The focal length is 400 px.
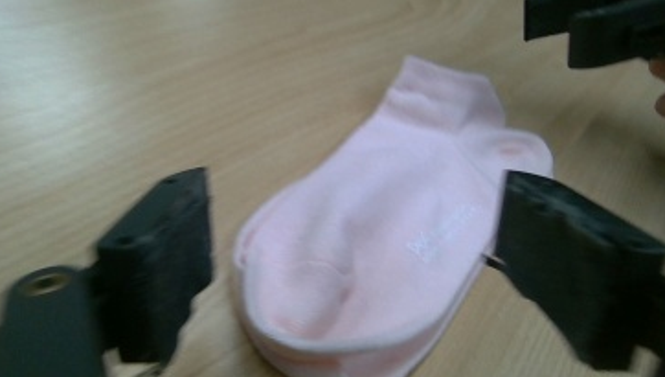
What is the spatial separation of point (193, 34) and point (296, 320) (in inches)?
7.46

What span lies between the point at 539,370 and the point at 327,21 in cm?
25.1

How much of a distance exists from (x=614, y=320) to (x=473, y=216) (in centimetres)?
11.2

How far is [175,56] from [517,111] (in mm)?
217

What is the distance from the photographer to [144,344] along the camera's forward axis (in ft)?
0.202

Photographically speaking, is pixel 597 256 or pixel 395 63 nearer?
pixel 597 256

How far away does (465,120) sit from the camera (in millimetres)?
216

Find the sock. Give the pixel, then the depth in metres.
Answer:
[384, 243], 0.152 metres

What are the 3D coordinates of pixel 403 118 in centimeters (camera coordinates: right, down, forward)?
(3.7, -3.7, 21.0)

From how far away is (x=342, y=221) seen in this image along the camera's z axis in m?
0.143

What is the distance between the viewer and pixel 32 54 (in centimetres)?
18.7

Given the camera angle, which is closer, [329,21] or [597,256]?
[597,256]

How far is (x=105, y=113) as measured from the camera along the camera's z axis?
0.173 metres

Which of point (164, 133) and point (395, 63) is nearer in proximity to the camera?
point (164, 133)

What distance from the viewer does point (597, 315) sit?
0.214 feet

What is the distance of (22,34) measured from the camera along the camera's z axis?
0.642 ft

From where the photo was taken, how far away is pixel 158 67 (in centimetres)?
20.5

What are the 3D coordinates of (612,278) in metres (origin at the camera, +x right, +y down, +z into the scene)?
(0.043, 0.014, 0.063)
